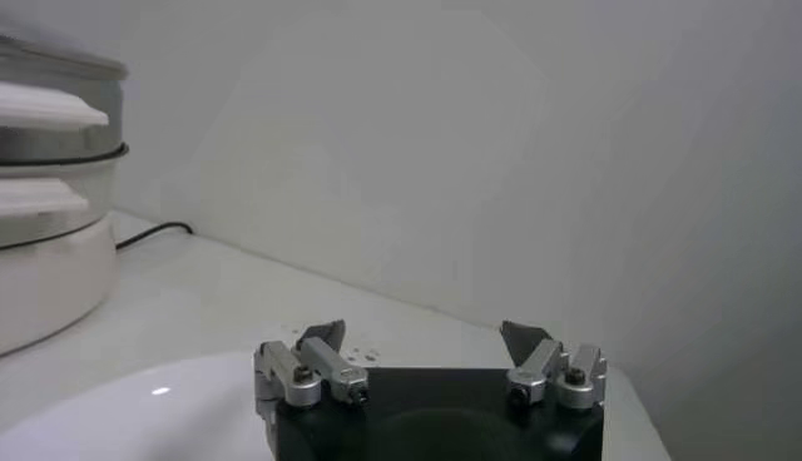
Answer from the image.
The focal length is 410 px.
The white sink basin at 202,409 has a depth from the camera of 283 mm.
